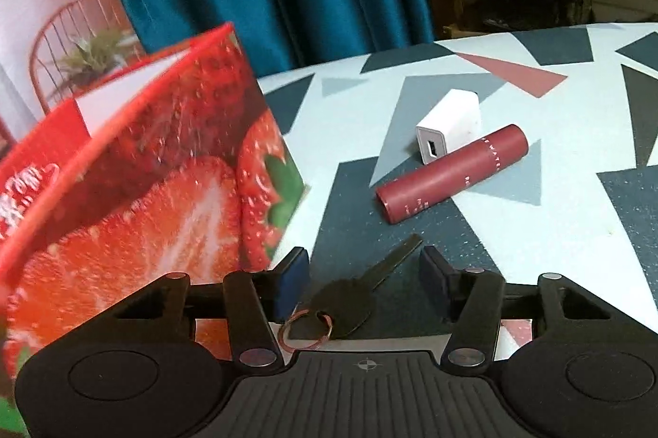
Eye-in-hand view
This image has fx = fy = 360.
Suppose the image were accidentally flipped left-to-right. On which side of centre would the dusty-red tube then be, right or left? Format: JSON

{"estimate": "left"}

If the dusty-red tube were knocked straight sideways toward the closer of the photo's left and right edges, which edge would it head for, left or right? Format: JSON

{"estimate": "right"}

